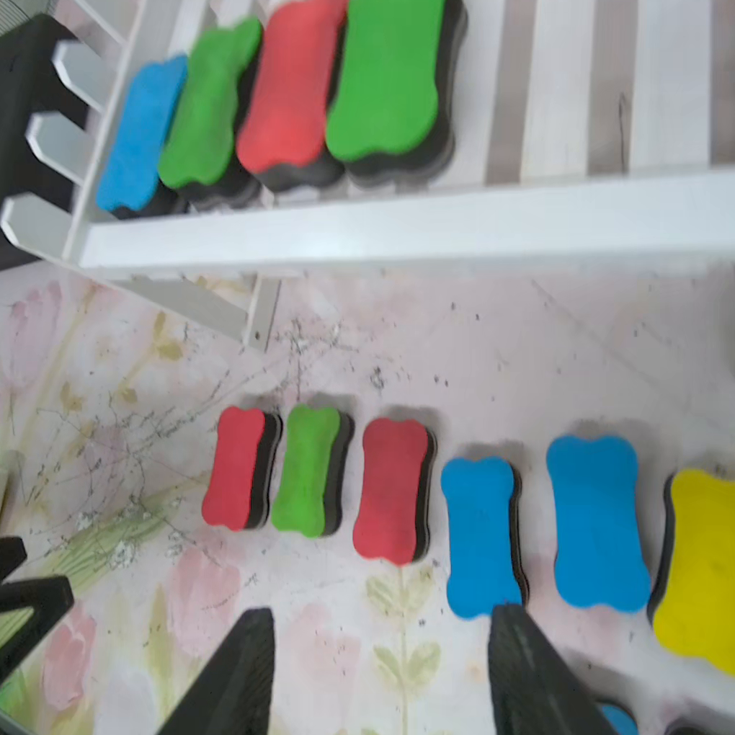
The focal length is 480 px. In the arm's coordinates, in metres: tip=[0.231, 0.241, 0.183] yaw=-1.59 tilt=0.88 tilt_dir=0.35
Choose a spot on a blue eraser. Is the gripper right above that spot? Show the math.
Blue eraser: at (481, 535)
Spot straight below the gripper: (509, 578)
Error right in the picture ~ -0.011 m
Error up in the picture ~ 0.017 m
Picture right, in the arm's axes = (cos(yaw), sin(yaw)) = (cos(-1.59), sin(-1.59)) = (-0.019, -1.000)
Picture up, in the arm's axes = (-sin(yaw), cos(yaw)) = (1.000, -0.019)
Move = error right * picture right + error up * picture up = -0.011 * (-0.019, -1.000) + 0.017 * (1.000, -0.019) = (0.017, 0.011) m
Target = tip + move = (0.231, 0.241) + (0.017, 0.011) = (0.248, 0.252) m
Distance to move = sqrt(0.017**2 + 0.011**2) = 0.02025 m
Lined up (within 0.02 m)? 0.02025 >= 0.02, so no
